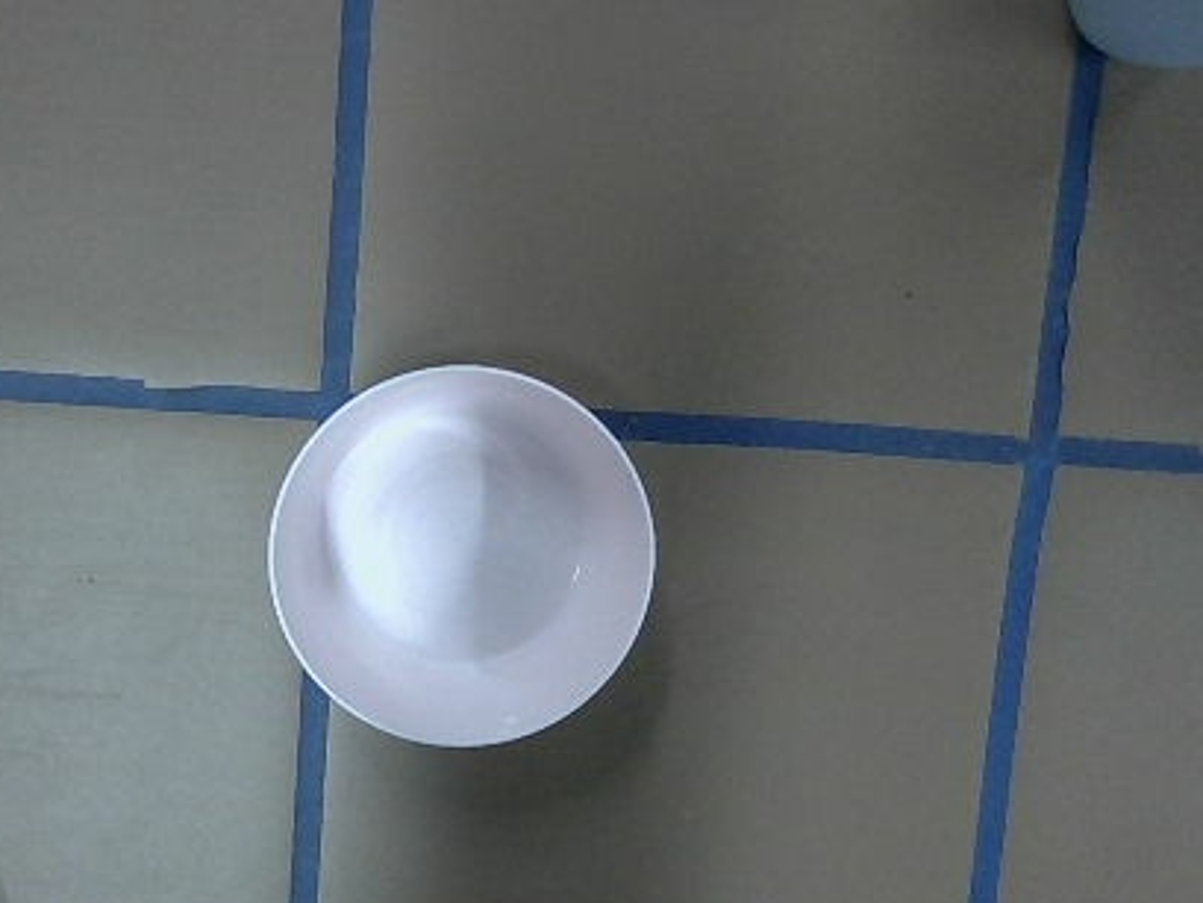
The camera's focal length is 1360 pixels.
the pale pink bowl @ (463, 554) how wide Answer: Around 121 millimetres, I'd say.
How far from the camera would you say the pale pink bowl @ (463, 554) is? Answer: I'd estimate 463 millimetres.
